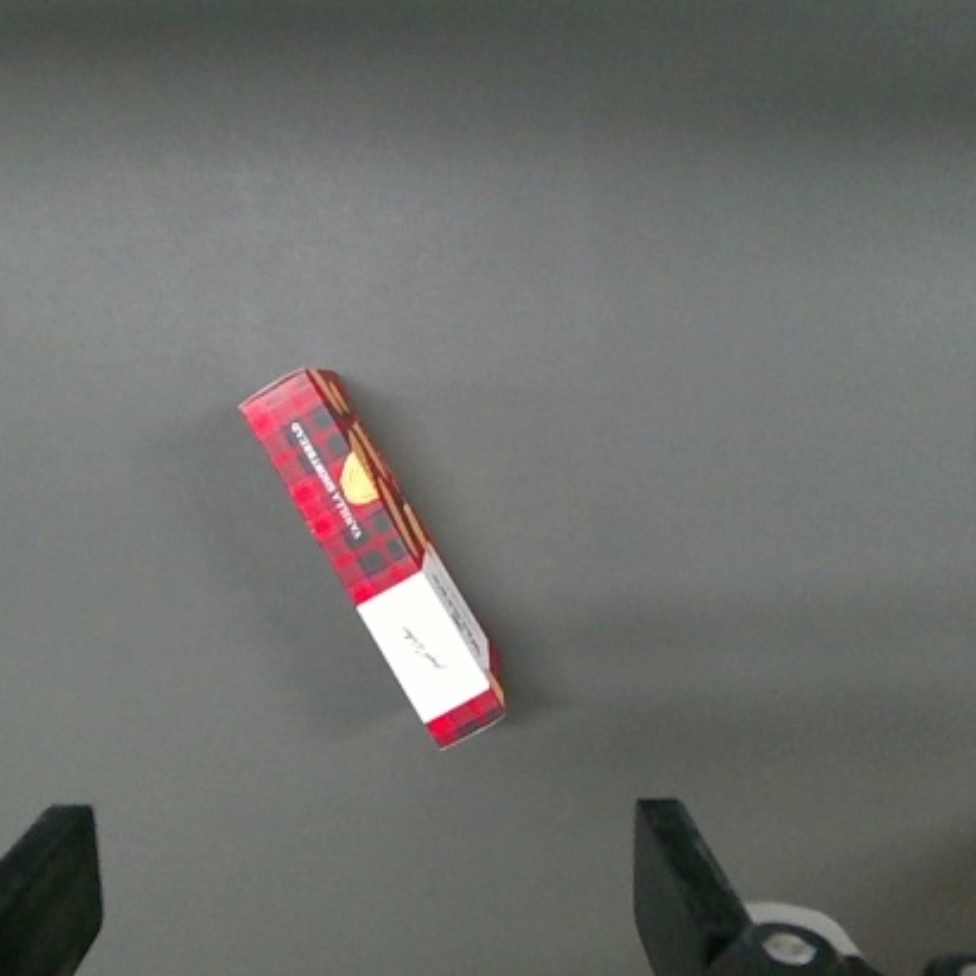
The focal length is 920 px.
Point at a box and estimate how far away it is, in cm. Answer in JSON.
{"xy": [343, 488], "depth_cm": 48.2}
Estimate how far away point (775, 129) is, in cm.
55.1
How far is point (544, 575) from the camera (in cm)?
58.7
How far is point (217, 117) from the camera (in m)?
0.559
